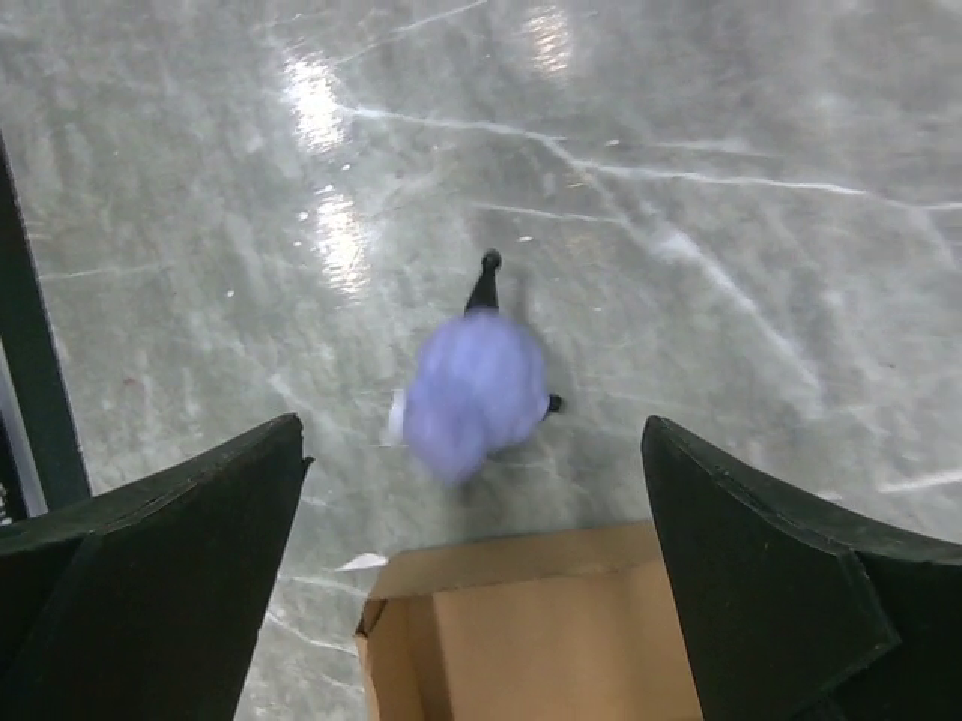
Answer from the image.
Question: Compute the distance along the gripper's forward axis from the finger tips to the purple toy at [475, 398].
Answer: 28 millimetres.

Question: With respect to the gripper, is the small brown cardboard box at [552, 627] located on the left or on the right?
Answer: Right.

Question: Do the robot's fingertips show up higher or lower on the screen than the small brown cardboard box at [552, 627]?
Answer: Higher.

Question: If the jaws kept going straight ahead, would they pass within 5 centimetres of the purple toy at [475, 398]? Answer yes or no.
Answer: Yes.

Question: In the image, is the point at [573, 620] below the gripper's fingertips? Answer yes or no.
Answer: Yes.

